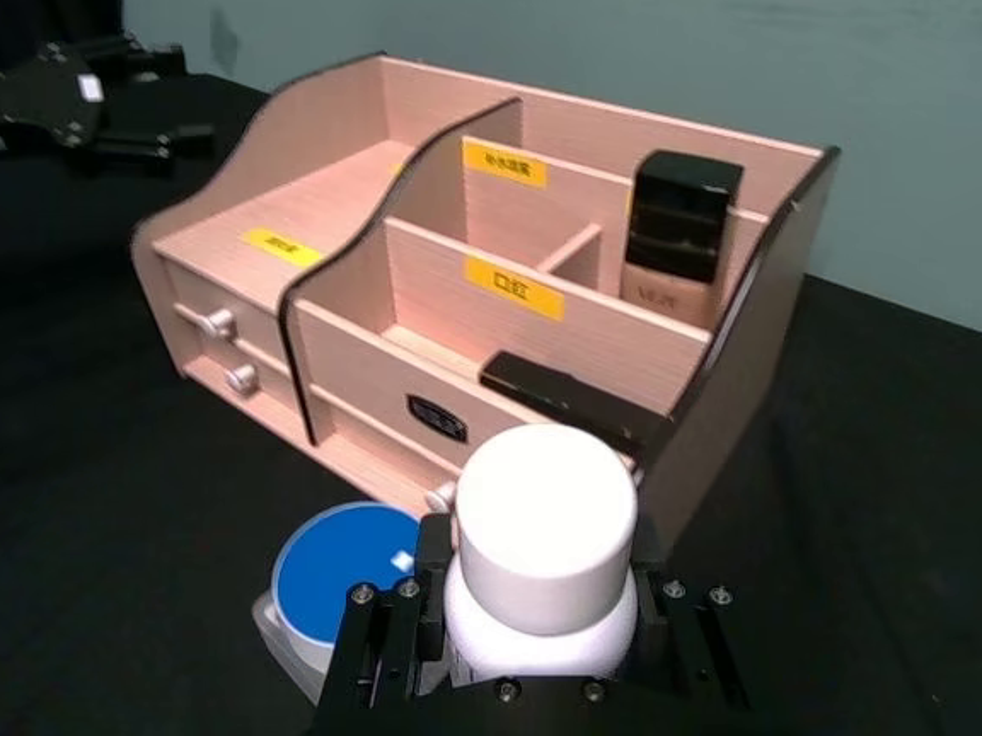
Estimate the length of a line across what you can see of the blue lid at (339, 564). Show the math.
Physical size ~ 5.1 cm
Edges: (281, 615), (401, 511)
Size in the image = sqrt((401 - 281)**2 + (615 - 511)**2) = 159 px
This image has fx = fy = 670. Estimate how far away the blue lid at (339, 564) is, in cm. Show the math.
Depth = focal length * physical size / size in the image = 670 * 5.1 / 159 = 21.5 cm
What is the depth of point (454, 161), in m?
0.34
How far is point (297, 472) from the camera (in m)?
0.33
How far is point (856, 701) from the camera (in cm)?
23.7
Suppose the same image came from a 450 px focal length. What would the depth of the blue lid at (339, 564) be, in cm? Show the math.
Depth = focal length * physical size / size in the image = 450 * 5.1 / 159 = 14.4 cm
